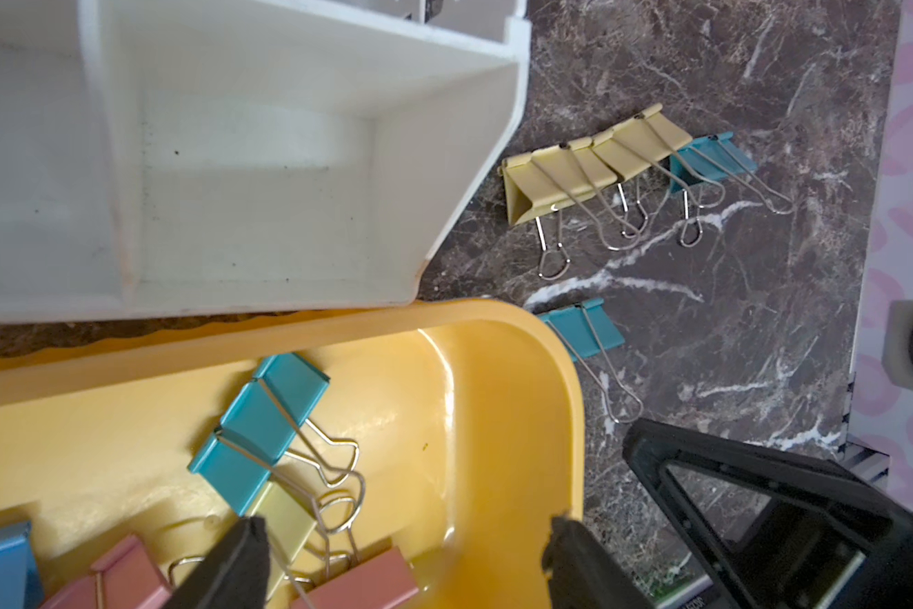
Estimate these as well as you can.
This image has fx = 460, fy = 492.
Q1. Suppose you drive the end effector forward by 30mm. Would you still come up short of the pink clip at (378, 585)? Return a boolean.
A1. True

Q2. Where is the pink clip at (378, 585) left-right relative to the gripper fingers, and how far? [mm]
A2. Left: 12mm.

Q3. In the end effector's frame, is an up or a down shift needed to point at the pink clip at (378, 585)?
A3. Down.

